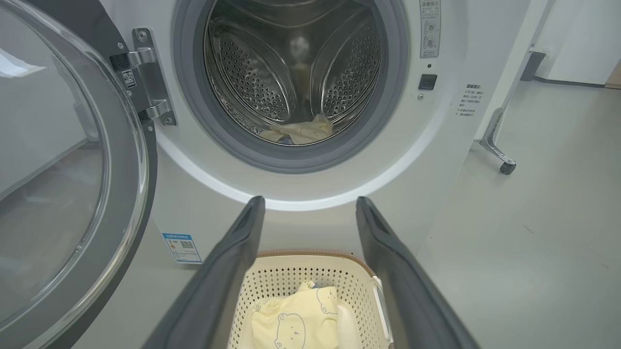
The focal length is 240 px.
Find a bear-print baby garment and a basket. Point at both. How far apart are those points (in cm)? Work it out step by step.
Bear-print baby garment: at (292, 320), depth ≈ 49.9 cm
Basket: at (281, 269), depth ≈ 51.2 cm
Difference in the image plane ≈ 10.6 cm
Depth difference = 51.2 - 49.9 = 1.3 cm
Total distance = √(difference in the image plane² + depth difference²) = √(10.6² + 1.3²) = 10.7 cm
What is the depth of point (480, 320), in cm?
51.1
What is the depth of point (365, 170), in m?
0.43
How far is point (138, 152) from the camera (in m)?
0.24
